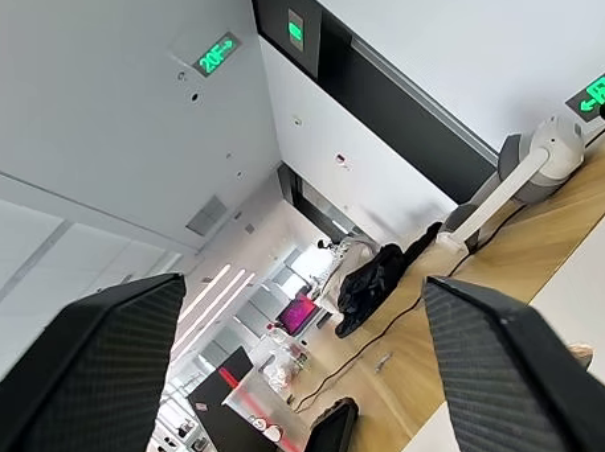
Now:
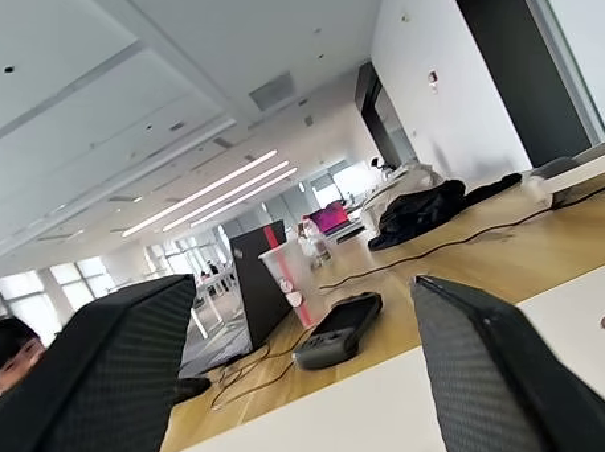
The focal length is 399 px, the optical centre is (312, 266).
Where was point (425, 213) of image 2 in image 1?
[374, 285]
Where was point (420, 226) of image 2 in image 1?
[374, 299]
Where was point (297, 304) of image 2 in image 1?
[277, 438]
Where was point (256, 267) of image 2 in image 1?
[224, 414]
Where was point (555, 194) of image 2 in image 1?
[467, 242]
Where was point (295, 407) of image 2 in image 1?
out of view
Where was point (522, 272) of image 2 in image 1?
hidden
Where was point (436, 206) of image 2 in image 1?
[380, 276]
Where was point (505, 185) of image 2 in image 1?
[430, 237]
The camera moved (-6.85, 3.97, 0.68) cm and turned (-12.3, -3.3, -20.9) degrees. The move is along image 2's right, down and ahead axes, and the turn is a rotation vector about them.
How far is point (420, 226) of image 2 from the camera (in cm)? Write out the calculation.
Match in image 1: (374, 299)
Lens distortion: small
Corrected for the turn = (374, 299) rotated by (12.3, 3.3, 20.9) degrees = (397, 239)
Shift in x = 397 − 420 = -23 px
Pixels from centre = 397 − 312 = 85 px
Depth = (focal length × move right − pixels from centre × move ahead) ÷ shift = (399 × (-6.85) − 85 × 0.68) ÷ (-23) = (-2733.15 − 57.8) ÷ (-23) = -2790.95 ÷ (-23) = 121.3 cm
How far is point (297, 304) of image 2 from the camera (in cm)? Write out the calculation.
Match in image 1: (277, 438)
Lens distortion: small
Corrected for the turn = (277, 438) rotated by (12.3, 3.3, 20.9) degrees = (261, 327)
Shift in x = 261 − 297 = -36 px
Pixels from centre = 261 − 312 = -51 px
Depth = (focal length × move right − pixels from centre × move ahead) ÷ shift = (399 × (-6.85) − (-51) × 0.68) ÷ (-36) = (-2733.15 − (-34.68)) ÷ (-36) = -2698.47 ÷ (-36) = 75.0 cm
